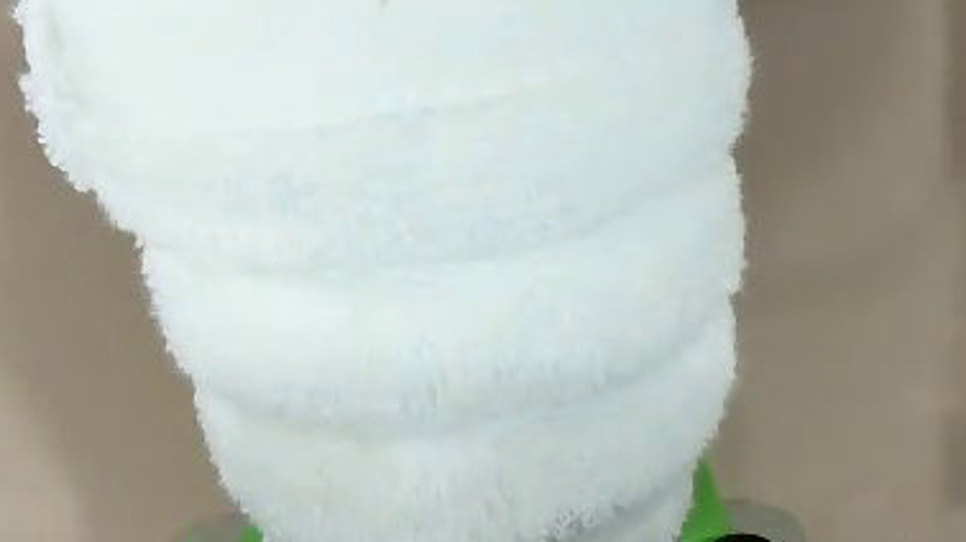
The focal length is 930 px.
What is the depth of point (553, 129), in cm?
7.4
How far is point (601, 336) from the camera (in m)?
0.083
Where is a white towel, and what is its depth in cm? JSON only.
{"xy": [394, 62], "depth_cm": 7.0}
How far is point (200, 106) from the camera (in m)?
0.071
